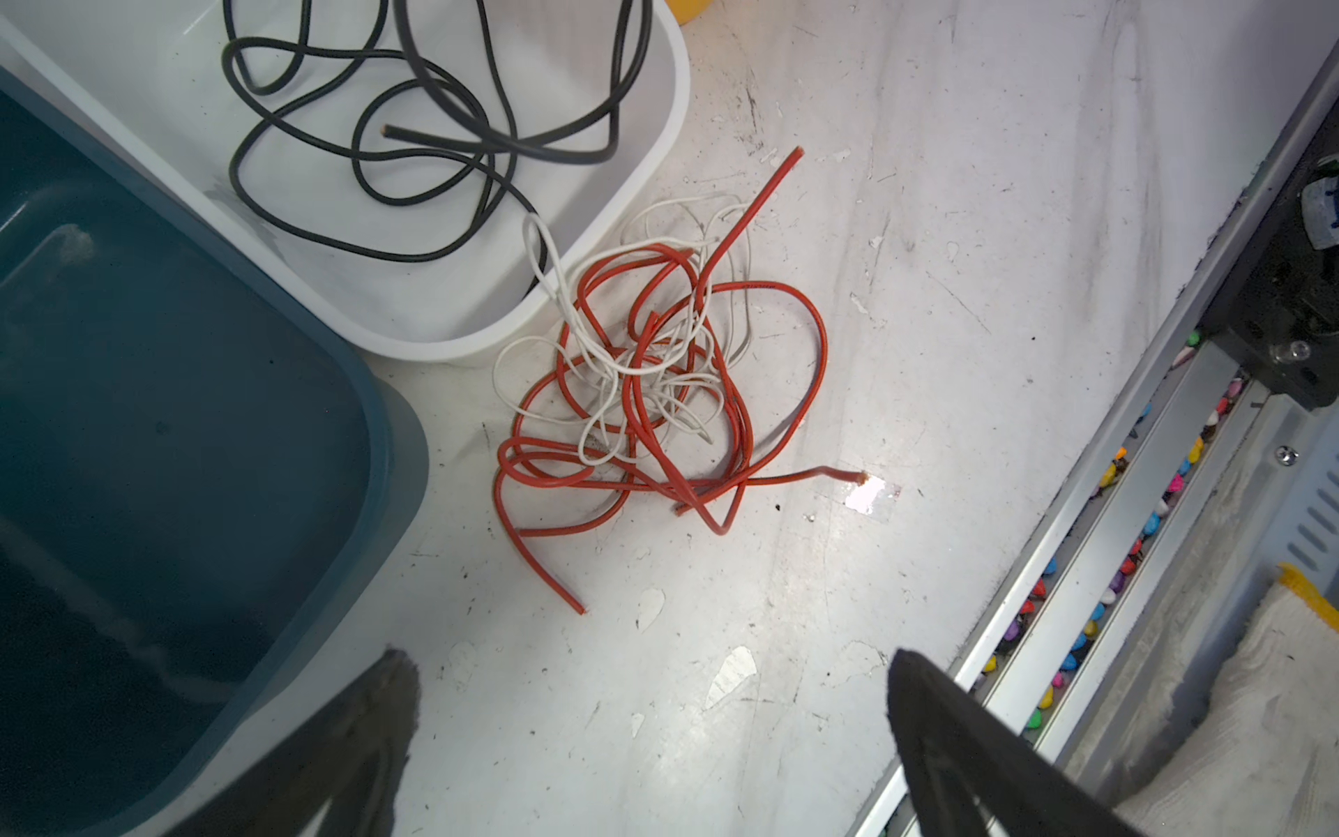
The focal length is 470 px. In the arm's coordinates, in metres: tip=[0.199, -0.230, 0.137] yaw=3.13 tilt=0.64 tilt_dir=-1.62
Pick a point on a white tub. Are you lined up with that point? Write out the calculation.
White tub: at (127, 59)
Where the gripper would land if lowered vertically: (644, 581)
Offset right in the picture ≈ -0.223 m
Offset up in the picture ≈ 0.209 m
Picture right, in the arm's axes = (cos(yaw), sin(yaw)) = (cos(3.13), sin(3.13)) = (-1.000, 0.012)
Picture up, in the arm's axes = (-sin(yaw), cos(yaw)) = (-0.012, -1.000)
Move = offset right × picture right + offset up × picture up = -0.223 × (-1.000, 0.012) + 0.209 × (-0.012, -1.000) = (0.220, -0.212) m
New position = tip + move = (0.199, -0.230) + (0.220, -0.212) = (0.419, -0.442) m
Length of the move = √(0.220² + (-0.212)²) = 0.306 m
Lined up (within 0.02 m)? 0.306 ≥ 0.02, so no
